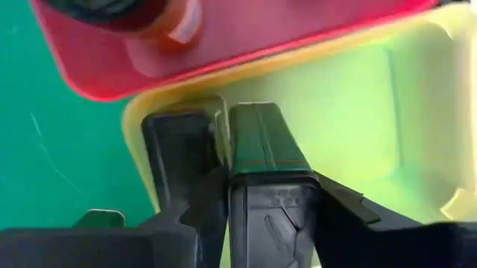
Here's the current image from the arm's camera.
Operator: Project the fingertip-to-yellow bin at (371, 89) vector onto the approach axis: how long is it? Use a full sentence.
Robot: The forward distance from the fingertips along the gripper's pointing direction to the yellow bin is 3.5 inches.
Operator: Is the yellow bin on the left or right of the gripper as seen in the photo? Use a full sentence.
Robot: In this image, the yellow bin sits on the gripper's right.
